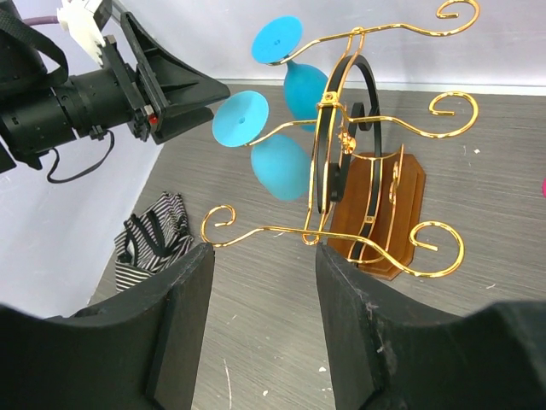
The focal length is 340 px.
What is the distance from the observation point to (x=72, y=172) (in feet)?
2.54

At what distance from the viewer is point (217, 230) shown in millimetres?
708

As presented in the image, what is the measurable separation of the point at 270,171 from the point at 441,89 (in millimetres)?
377

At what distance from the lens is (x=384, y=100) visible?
0.63 metres

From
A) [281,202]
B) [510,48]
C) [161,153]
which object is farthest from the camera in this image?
[161,153]

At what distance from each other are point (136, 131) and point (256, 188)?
1.190 feet

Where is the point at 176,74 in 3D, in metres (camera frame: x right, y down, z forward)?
(-0.093, -0.135, 0.336)

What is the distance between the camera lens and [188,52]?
0.83 m

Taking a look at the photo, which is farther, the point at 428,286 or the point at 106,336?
the point at 428,286

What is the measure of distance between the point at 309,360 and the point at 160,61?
0.47 metres

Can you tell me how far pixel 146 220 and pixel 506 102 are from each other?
29.23 inches

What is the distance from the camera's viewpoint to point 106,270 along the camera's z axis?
830 millimetres

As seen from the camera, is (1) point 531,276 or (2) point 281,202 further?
(2) point 281,202

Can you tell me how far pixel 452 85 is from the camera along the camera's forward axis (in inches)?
22.93

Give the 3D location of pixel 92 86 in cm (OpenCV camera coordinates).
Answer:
(-16.8, -11.6, 31.6)

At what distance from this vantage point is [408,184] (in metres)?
0.54

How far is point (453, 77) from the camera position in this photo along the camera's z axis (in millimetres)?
581
